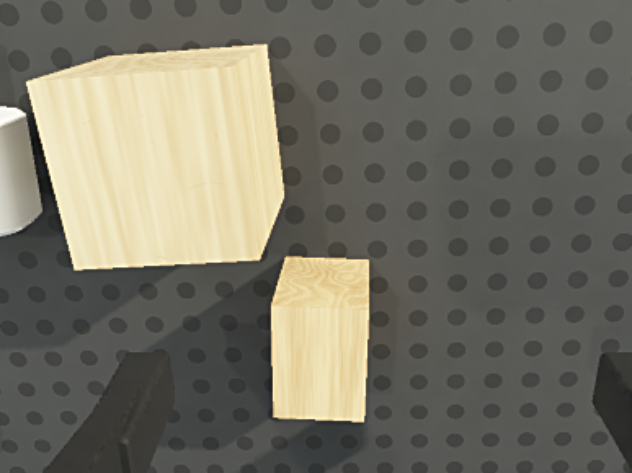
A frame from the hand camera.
I need to know which of the cube at (x=162, y=155) and the block at (x=320, y=340) is closer to the gripper fingertips.
=> the block
where's the spot at (x=296, y=385) from the tool tip, lateral vertical and depth
Answer in centimetres.
=> 2.0 centimeters to the left, 1.1 centimeters down, 1.2 centimeters forward
